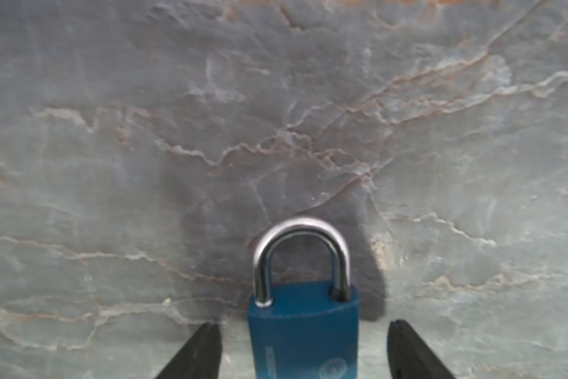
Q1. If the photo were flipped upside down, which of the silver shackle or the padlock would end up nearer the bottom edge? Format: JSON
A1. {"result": "the silver shackle"}

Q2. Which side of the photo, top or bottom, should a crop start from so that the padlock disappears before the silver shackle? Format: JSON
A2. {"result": "bottom"}

